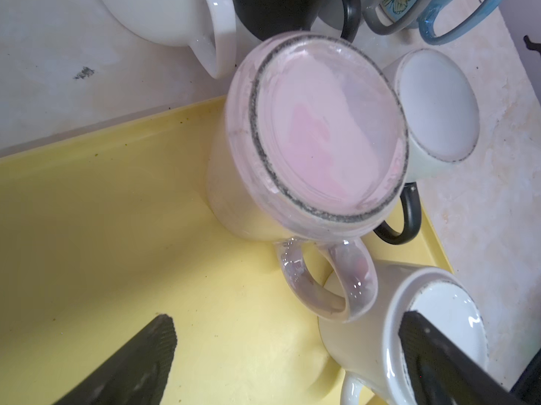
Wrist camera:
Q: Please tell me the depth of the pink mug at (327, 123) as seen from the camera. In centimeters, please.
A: 9.7 centimeters
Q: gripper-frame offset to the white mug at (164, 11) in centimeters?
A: left: 7.9 centimeters / up: 11.2 centimeters / forward: 13.7 centimeters
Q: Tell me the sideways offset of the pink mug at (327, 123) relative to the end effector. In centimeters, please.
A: right: 1.7 centimeters
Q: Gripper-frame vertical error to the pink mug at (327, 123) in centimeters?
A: up: 6.5 centimeters
